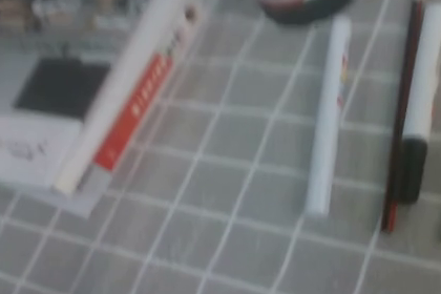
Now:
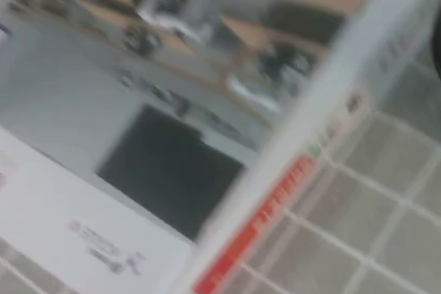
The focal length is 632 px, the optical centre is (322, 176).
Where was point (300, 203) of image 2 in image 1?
[167, 92]
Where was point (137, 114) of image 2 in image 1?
[36, 65]
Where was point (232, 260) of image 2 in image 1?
[122, 141]
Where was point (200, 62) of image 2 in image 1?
[75, 19]
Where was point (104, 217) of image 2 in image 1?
[19, 133]
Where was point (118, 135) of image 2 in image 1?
[24, 83]
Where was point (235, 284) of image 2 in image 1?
[128, 158]
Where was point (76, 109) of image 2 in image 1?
out of view
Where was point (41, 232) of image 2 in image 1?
out of view
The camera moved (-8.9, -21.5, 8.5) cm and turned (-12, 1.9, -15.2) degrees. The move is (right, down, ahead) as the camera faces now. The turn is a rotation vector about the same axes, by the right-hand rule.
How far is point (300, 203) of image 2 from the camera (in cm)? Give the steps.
In image 1: (167, 92)
Lens distortion: small
Without the rotation = (167, 92) rotated by (12, -1.9, 15.2) degrees = (183, -93)
Shift in y = -93 − 203 = -296 px
Pixels from centre = -93 − 176 = -269 px
Depth = (focal length × move down − pixels from centre × move ahead) ÷ shift = (632 × (-21.5) − (-269) × 8.5) ÷ (-296) = (-13588 − (-2286.5)) ÷ (-296) = -11301.5 ÷ (-296) = 38.2 cm
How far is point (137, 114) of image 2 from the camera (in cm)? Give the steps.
In image 1: (36, 65)
Lens distortion: small
Without the rotation = (36, 65) rotated by (12, -1.9, 15.2) degrees = (49, -164)
Shift in y = -164 − 114 = -278 px
Pixels from centre = -164 − 176 = -340 px
Depth = (focal length × move down − pixels from centre × move ahead) ÷ shift = (632 × (-21.5) − (-340) × 8.5) ÷ (-278) = (-13588 − (-2890)) ÷ (-278) = -10698 ÷ (-278) = 38.5 cm
